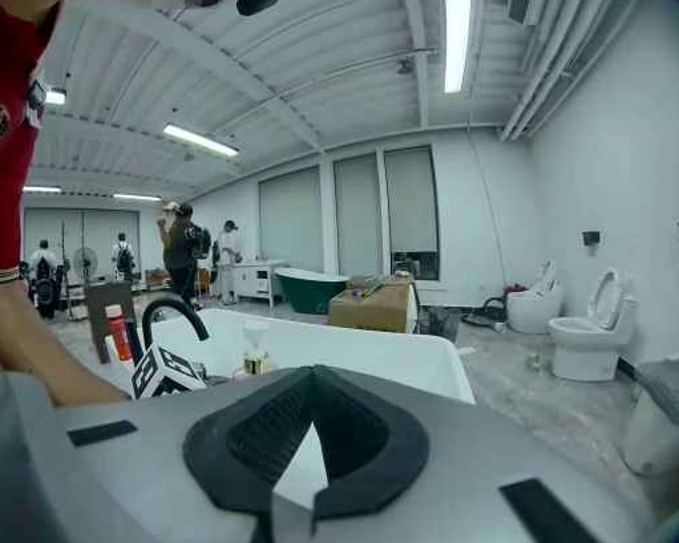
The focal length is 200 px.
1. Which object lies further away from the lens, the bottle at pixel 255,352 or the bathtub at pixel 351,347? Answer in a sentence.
From the camera's viewpoint, the farther of the bottle at pixel 255,352 and the bathtub at pixel 351,347 is the bathtub.
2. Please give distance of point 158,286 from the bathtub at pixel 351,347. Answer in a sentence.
A string stretched from point 158,286 to the bathtub at pixel 351,347 would measure 641 centimeters.
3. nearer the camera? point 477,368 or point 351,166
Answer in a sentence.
Of point 477,368 and point 351,166, the lower depth value goes to point 477,368.
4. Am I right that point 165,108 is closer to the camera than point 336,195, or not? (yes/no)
yes
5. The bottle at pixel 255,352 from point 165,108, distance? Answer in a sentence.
As the crow flies, the bottle at pixel 255,352 to point 165,108 is 329 centimeters.
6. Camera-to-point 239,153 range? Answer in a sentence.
In this image, the depth of point 239,153 is roughly 323 centimeters.
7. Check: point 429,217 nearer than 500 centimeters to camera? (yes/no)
yes
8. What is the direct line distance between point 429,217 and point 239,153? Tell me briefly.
Point 429,217 and point 239,153 are 363 centimeters apart.
